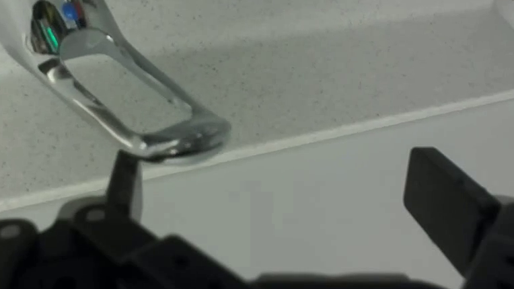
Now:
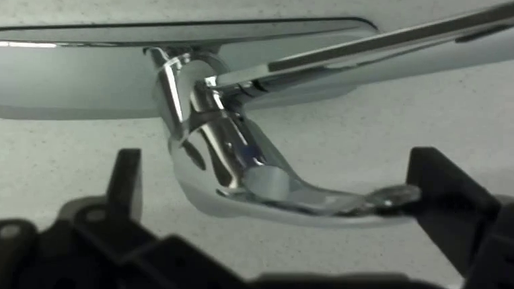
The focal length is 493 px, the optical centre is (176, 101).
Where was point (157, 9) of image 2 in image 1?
out of view
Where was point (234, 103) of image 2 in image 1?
out of view
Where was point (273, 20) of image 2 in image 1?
out of view
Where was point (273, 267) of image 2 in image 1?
[149, 124]
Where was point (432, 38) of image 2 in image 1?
out of view
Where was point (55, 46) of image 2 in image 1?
out of view
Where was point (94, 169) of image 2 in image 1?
out of view
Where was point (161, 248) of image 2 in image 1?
on the gripper
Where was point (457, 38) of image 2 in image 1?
out of view
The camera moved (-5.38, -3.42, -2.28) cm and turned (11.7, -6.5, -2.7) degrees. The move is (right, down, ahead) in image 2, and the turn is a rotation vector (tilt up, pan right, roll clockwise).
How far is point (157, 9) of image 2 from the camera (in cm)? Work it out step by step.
In image 1: out of view, so can't triangulate
Depth ≈ 26.8 cm
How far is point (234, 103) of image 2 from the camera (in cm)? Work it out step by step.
In image 1: out of view, so can't triangulate
Depth ≈ 24.8 cm
